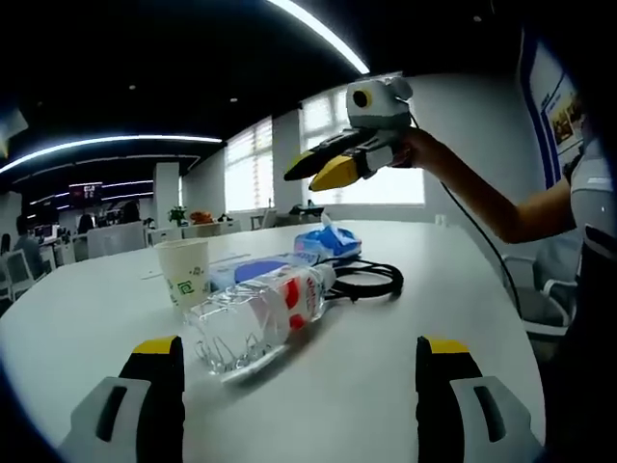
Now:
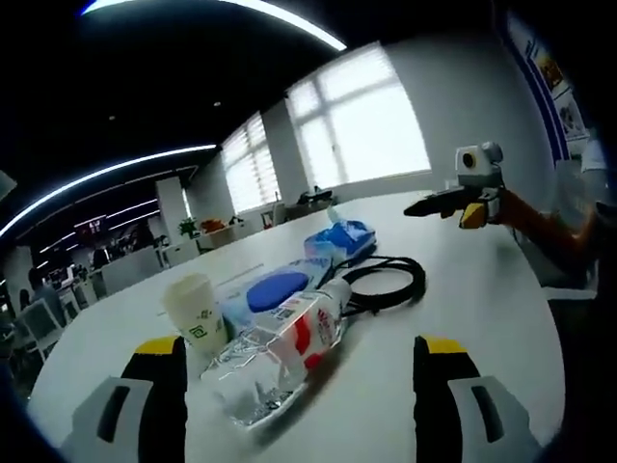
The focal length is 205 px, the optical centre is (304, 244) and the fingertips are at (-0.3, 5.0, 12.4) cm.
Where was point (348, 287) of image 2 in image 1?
[333, 274]
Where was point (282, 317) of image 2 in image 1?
[275, 276]
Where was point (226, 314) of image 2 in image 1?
[213, 281]
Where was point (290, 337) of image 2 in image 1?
[282, 291]
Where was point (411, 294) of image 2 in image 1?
[390, 290]
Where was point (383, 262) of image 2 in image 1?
[367, 267]
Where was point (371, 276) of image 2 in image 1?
[353, 276]
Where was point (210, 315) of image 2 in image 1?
[201, 274]
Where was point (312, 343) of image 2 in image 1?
[299, 305]
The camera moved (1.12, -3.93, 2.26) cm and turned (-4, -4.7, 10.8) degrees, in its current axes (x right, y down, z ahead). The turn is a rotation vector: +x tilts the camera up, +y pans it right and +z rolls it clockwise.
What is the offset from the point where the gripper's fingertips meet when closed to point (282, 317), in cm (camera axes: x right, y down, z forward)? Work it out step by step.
Match in image 1: (275, 276)
Lens distortion: too large to triangulate
Depth by eye ≈ 15.5 cm
Right of the camera ≈ -1.7 cm
Down from the camera ≈ 5.9 cm
From the fingertips = (right, down, depth) - fingertips = (-1.7, 5.9, 15.5) - (-0.3, 5.0, 12.4) = (-1.4, 0.9, 3.1) cm
Is that point where the fingertips would close? no
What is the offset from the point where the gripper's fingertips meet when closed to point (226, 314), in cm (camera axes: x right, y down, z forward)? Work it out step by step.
Match in image 1: (213, 281)
Lens distortion: too large to triangulate
Depth by eye ≈ 24.0 cm
Right of the camera ≈ -10.1 cm
Down from the camera ≈ 9.1 cm
From the fingertips = (right, down, depth) - fingertips = (-10.1, 9.1, 24.0) - (-0.3, 5.0, 12.4) = (-9.8, 4.1, 11.6) cm
Is that point where the fingertips would close? no
